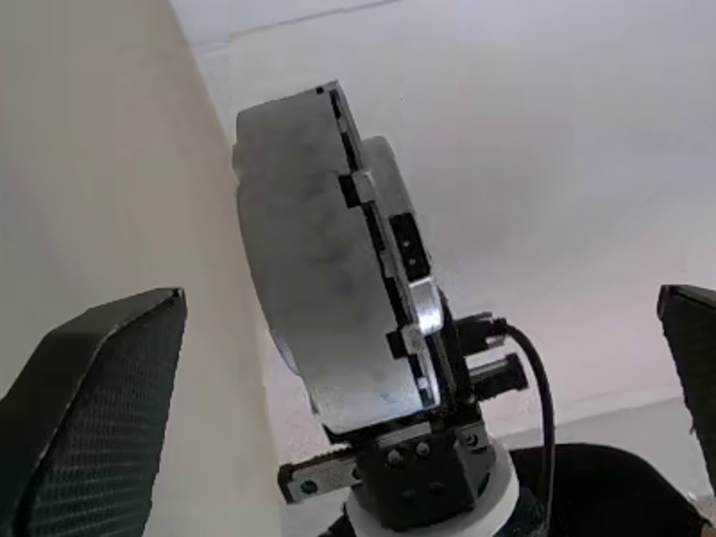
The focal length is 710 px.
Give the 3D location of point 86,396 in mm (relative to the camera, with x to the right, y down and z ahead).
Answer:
(-26, 12, 69)

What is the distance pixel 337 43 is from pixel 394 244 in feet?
2.058

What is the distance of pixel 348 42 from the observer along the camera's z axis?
718mm

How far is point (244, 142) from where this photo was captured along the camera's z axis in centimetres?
14.3

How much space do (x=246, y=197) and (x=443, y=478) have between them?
128mm

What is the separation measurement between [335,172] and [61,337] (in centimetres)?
7.0

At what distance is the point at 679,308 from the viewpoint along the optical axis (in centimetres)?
10.2

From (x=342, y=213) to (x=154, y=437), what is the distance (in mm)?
56

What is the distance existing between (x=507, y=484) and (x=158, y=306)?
6.90 inches

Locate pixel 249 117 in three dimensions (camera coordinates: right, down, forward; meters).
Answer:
(-0.022, -0.031, 0.146)

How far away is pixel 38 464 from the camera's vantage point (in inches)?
2.39

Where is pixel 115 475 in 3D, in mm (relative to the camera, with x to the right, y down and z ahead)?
(-27, 23, 78)

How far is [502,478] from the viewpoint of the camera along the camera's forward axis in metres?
0.240

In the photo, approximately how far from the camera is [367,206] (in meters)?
0.133

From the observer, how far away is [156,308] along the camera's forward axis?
9.4cm

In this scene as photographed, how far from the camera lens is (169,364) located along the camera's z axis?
0.101m

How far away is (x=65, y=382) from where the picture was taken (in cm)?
6.9

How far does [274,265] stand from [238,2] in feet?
1.992
